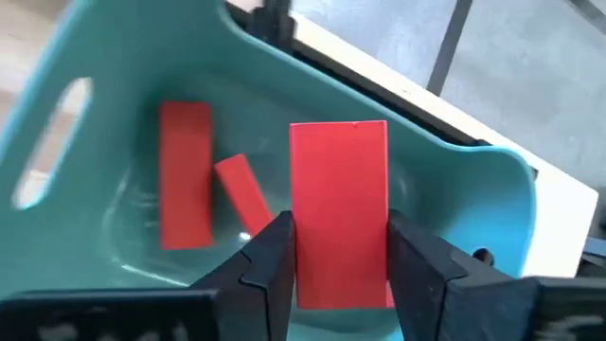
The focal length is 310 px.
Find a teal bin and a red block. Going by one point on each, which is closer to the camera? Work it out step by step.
Teal bin: pixel (161, 50), depth ≈ 13.5 cm
Red block: pixel (337, 150), depth ≈ 9.2 cm
Depths: 9.2 < 13.5
Answer: red block
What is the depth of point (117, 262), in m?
0.160
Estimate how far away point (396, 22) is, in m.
1.317
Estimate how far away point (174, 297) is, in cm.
3.6
